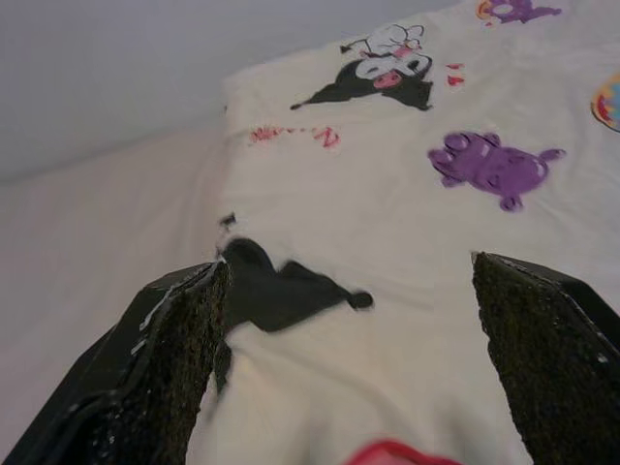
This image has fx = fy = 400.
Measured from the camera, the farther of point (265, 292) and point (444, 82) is point (444, 82).
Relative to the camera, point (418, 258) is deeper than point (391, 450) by 98 millimetres.
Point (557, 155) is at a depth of 353 millimetres.
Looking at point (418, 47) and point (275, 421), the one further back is point (418, 47).
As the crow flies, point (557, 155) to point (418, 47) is 331 millimetres.
